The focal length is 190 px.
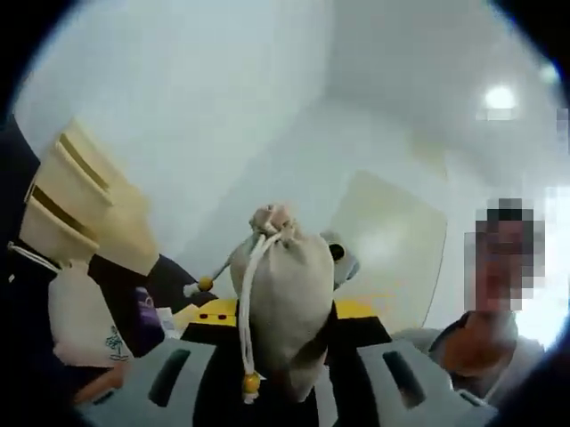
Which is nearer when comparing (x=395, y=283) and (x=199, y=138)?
(x=199, y=138)

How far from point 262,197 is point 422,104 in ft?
4.291

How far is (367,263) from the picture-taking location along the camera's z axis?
0.712 meters

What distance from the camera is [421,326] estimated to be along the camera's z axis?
1.844 ft

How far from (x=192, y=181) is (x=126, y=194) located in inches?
11.67

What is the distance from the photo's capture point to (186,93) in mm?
438

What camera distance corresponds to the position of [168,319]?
0.210 m

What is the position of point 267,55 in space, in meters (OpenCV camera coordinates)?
(-0.094, -0.702, 0.614)

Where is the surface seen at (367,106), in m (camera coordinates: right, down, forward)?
(0.599, -0.821, 1.181)

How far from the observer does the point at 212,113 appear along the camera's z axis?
1.879 feet

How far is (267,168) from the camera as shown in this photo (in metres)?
0.953

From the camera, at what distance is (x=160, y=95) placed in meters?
0.364

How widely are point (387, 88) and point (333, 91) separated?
43.0 centimetres

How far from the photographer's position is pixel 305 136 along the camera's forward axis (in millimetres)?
1045

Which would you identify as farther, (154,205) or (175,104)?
(154,205)

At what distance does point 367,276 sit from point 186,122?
0.875 metres

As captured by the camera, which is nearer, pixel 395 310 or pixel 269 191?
pixel 395 310

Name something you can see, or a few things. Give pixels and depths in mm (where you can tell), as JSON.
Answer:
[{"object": "yellow bead", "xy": [250, 383]}, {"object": "dark table", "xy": [174, 280], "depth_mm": 485}]
